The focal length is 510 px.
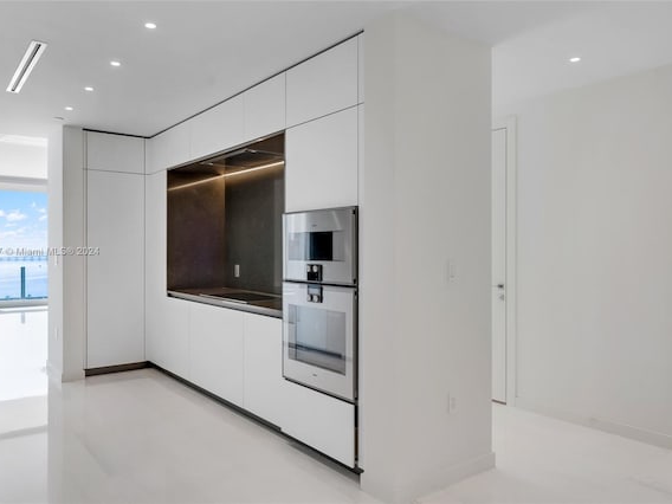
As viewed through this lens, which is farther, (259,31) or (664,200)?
(664,200)

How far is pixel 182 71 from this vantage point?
3.61 m

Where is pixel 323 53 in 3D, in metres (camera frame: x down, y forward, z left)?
(-1.24, 3.21, 0.08)

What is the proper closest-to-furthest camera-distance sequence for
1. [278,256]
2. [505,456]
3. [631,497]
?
[631,497] → [505,456] → [278,256]

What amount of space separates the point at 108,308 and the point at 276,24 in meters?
3.84

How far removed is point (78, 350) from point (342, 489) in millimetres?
3631

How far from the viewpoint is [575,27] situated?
9.59ft

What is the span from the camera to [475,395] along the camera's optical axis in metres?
3.10

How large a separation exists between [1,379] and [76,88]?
3259 millimetres

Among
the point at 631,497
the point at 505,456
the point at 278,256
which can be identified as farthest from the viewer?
the point at 278,256

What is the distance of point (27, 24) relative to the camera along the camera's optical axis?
2845 millimetres

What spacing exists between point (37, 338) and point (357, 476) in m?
6.52

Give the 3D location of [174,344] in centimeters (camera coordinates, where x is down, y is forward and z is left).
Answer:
(94, 513, 163)

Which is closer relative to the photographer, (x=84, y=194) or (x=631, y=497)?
(x=631, y=497)

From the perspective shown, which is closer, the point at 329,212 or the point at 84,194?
the point at 329,212

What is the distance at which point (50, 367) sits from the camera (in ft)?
18.3

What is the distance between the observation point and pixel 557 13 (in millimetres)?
2722

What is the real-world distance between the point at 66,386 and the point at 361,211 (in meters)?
3.84

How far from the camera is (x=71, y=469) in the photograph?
3.08 m

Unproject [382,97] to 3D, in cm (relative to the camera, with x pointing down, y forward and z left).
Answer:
(-83, 275, -25)

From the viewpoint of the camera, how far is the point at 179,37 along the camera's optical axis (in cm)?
302

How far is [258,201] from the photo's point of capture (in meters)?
5.06

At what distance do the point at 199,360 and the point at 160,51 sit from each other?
270cm
